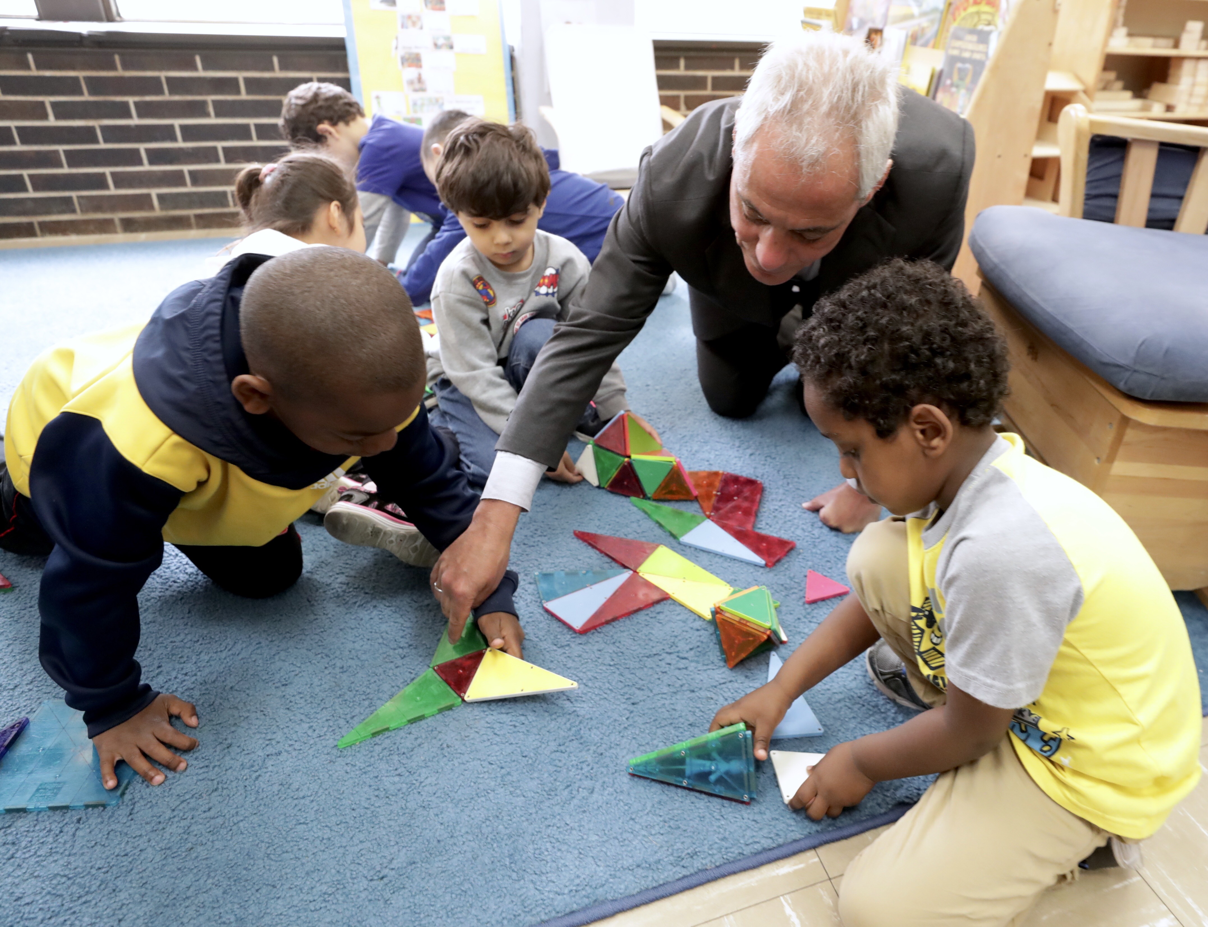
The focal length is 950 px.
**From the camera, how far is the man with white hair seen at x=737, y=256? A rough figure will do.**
Around 129 centimeters.

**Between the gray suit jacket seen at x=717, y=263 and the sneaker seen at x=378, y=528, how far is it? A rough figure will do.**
Roughly 59 centimeters.

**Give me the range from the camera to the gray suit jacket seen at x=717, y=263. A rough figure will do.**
Maybe 131 centimeters.

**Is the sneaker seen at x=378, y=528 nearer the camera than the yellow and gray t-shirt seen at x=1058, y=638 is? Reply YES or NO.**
NO

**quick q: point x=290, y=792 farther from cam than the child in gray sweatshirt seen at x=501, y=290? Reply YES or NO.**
NO

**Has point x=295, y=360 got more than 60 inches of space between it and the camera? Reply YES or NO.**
NO

